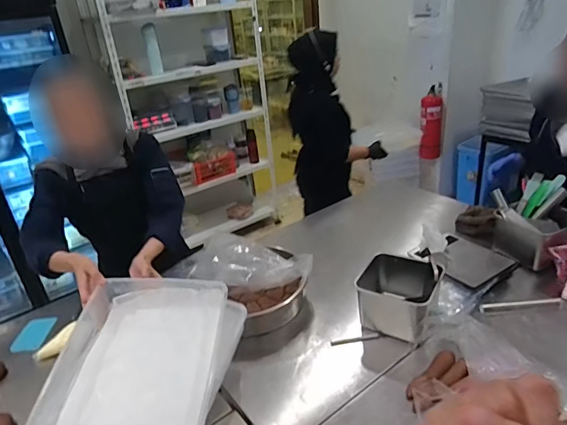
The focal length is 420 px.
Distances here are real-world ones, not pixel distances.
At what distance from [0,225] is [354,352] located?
6.284ft

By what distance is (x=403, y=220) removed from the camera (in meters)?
1.71

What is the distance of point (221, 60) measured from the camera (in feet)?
8.62

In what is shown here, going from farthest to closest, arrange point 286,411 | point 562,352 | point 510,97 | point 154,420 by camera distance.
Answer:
point 510,97 → point 562,352 → point 286,411 → point 154,420

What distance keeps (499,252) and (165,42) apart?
203.0cm

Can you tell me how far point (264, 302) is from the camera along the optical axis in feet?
3.65

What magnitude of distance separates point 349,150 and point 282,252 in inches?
38.25

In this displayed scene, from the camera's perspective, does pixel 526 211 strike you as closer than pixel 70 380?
No

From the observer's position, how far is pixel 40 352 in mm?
1002

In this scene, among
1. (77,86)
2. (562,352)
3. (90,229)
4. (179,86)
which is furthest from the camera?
(179,86)

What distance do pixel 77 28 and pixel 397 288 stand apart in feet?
7.46

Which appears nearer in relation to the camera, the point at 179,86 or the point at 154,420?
the point at 154,420

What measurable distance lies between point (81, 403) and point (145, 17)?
2035mm

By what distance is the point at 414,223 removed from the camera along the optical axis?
163.2 cm

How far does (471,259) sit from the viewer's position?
1.18 m

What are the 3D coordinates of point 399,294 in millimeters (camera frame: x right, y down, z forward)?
(302, 215, 1104)

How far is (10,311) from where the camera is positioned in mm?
2315

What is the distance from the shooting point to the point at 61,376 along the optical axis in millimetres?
800

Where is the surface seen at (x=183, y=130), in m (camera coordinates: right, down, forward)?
(-0.627, -0.513, 2.656)

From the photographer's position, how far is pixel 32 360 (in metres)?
1.03

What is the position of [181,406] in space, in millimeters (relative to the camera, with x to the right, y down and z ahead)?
(-183, 349, 763)

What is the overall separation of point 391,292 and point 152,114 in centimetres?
193.8

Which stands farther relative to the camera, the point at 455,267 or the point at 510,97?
the point at 510,97
